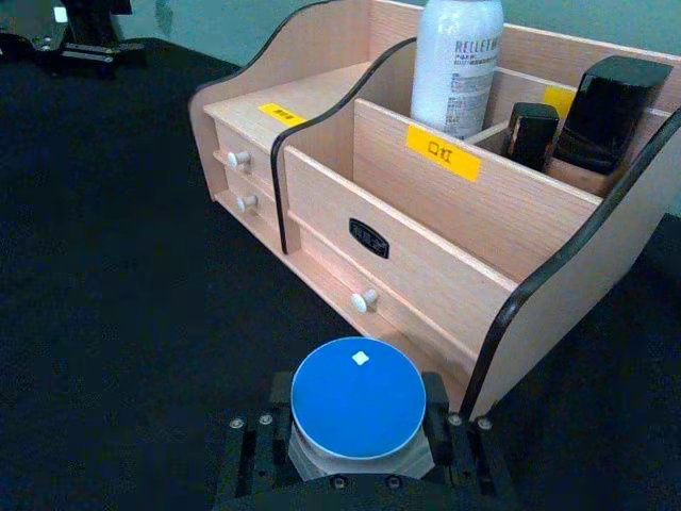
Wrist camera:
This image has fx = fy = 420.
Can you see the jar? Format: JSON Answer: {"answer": true}
